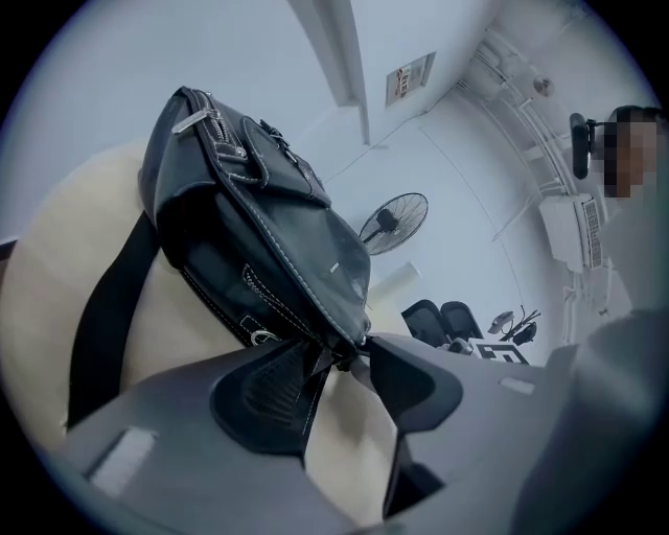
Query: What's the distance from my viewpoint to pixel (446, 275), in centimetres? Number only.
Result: 161.6
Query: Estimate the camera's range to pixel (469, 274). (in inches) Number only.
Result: 61.9
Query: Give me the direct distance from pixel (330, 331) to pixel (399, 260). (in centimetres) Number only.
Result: 170.4
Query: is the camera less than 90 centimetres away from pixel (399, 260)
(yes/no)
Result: No
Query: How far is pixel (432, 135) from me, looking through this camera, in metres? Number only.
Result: 1.282
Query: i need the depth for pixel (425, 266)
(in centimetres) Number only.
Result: 162.8
